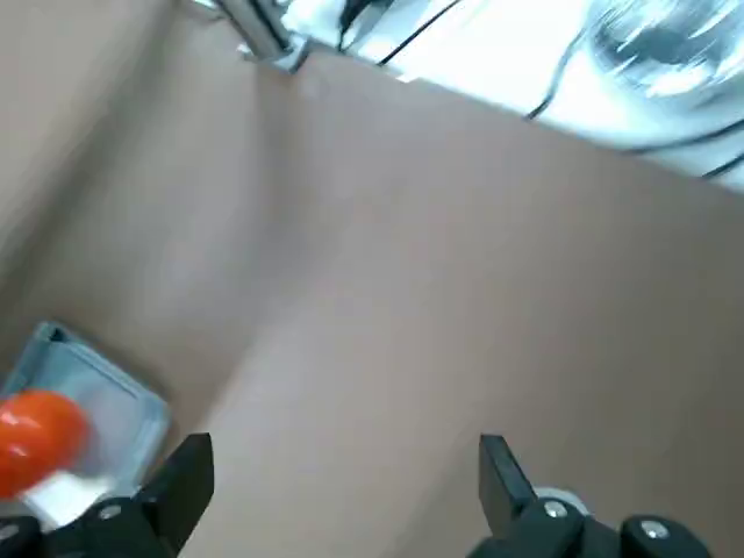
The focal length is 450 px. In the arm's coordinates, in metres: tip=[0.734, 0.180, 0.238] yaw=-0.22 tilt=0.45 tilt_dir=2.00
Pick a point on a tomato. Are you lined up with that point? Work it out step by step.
Tomato: pixel (42, 424)
Spot straight below the gripper: (443, 410)
Error right in the picture ≈ -0.315 m
Error up in the picture ≈ -0.009 m
Picture right, in the arm's axes = (cos(yaw), sin(yaw)) = (cos(-0.22), sin(-0.22)) = (0.976, -0.218)
Picture up, in the arm's axes = (-sin(yaw), cos(yaw)) = (0.218, 0.976)
Move = error right × picture right + error up × picture up = -0.315 × (0.976, -0.218) + (-0.009) × (0.218, 0.976) = (-0.309, 0.060) m
Goal = tip + move = (0.734, 0.180) + (-0.309, 0.060) = (0.425, 0.240) m
Length of the move = √((-0.309)² + 0.060²) = 0.315 m
Lined up (within 0.02 m)? 0.315 ≥ 0.02, so no
